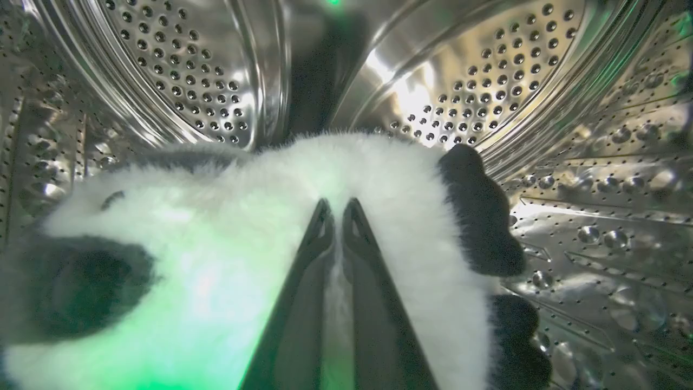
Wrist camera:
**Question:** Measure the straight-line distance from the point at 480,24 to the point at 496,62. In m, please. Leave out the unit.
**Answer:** 0.040

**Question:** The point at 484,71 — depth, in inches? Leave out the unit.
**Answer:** 10.6

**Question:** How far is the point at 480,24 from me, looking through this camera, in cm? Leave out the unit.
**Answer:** 25.1

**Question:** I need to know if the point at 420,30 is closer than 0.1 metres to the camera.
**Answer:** nope

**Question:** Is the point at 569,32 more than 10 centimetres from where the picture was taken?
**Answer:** yep

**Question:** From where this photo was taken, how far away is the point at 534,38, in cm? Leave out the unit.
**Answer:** 24.3

